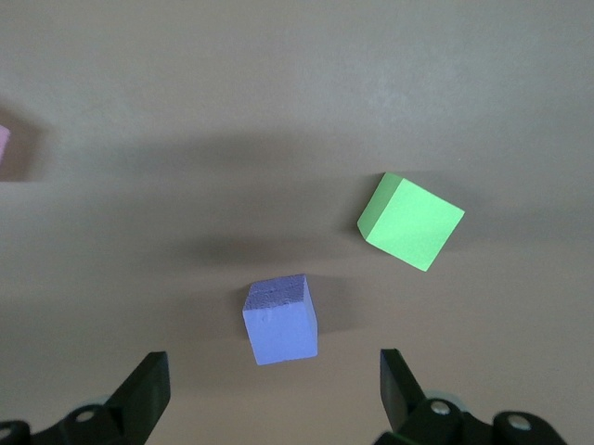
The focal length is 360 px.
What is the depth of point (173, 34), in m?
0.319
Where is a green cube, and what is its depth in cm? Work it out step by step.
Pixel: (409, 222)
Edge pixels: (370, 201), (444, 242)
Apparent size = sqrt((444 - 370)^2 + (242 - 201)^2) = 85 px
Physical size ≈ 7.5 cm
Distance = focal length * physical size / apparent size = 360 * 7.5 / 85 = 31.8 cm
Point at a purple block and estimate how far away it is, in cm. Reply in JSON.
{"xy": [279, 315], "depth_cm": 32.3}
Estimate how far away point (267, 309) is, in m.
0.323
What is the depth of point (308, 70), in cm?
32.3
